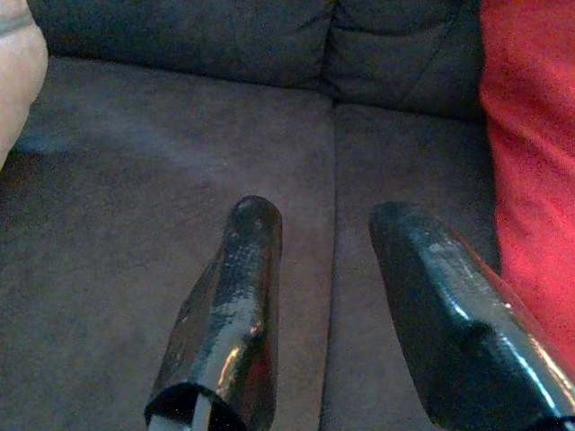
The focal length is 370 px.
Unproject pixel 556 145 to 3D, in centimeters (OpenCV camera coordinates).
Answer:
(22.9, -5.4, 30.9)

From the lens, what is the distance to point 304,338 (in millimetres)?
291

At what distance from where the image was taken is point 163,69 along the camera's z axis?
1.508ft

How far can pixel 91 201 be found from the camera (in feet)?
1.033

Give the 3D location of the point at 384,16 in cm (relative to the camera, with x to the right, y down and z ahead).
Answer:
(11.4, -22.9, 43.1)

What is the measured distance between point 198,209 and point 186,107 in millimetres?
151

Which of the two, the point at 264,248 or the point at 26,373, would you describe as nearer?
the point at 264,248

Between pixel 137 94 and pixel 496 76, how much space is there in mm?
388

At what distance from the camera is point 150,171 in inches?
13.58

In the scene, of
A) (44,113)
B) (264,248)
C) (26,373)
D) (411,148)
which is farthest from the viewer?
(411,148)

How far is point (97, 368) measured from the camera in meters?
0.249

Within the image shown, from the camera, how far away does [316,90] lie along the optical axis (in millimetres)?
497

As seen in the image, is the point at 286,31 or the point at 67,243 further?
the point at 286,31

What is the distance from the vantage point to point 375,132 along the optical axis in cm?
45.5

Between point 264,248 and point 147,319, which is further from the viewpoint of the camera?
point 147,319

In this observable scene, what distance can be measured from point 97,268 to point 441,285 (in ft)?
0.931

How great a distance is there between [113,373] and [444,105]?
1.524 ft

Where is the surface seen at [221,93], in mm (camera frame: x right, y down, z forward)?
(-82, -142, 446)

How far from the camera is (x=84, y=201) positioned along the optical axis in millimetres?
314

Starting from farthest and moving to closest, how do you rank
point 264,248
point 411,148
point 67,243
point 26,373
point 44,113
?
1. point 411,148
2. point 44,113
3. point 67,243
4. point 26,373
5. point 264,248

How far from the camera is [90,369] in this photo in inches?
9.75

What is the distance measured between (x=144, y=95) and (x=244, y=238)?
40.3cm

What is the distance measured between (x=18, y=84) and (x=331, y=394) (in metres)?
0.364
